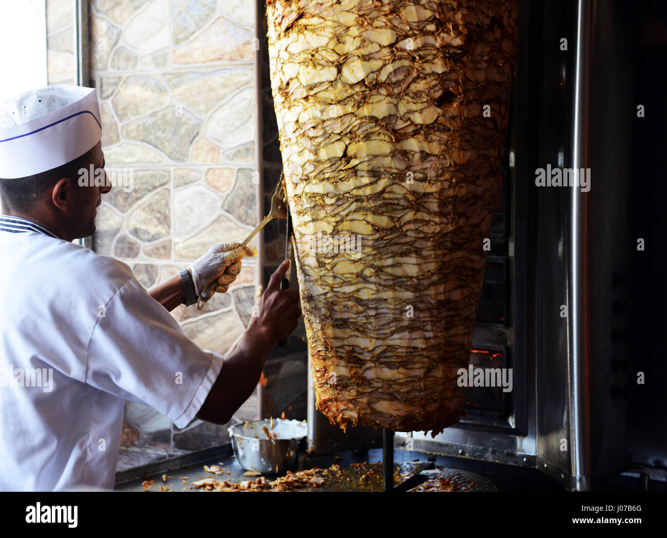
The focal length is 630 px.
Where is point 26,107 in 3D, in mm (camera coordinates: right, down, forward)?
(-745, -392, 1542)

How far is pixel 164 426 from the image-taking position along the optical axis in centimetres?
356

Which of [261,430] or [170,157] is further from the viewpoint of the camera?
[170,157]

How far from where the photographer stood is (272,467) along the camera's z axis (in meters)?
2.04

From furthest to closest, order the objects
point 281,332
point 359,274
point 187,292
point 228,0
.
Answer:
point 228,0 → point 187,292 → point 281,332 → point 359,274

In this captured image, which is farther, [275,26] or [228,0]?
[228,0]

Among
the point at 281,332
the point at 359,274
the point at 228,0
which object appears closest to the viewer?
the point at 359,274

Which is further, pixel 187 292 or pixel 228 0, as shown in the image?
pixel 228 0

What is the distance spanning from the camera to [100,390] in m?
1.55

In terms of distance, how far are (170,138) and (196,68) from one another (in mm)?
402

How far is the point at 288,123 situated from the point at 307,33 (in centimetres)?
18

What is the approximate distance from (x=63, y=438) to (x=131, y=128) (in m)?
2.42

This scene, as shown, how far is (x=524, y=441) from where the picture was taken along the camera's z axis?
199 cm

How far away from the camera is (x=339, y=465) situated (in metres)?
2.07

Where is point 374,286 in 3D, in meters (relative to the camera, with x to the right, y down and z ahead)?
(0.08, 0.03, 1.27)

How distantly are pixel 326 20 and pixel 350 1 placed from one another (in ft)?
0.19

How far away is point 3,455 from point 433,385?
101 centimetres

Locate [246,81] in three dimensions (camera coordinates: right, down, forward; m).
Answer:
(-0.44, -0.95, 3.22)

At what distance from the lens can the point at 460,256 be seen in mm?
1308

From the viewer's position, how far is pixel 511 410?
78.5 inches

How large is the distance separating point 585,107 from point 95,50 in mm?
2871

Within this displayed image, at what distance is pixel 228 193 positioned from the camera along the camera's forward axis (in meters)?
3.30

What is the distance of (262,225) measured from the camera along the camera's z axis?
1.65 meters
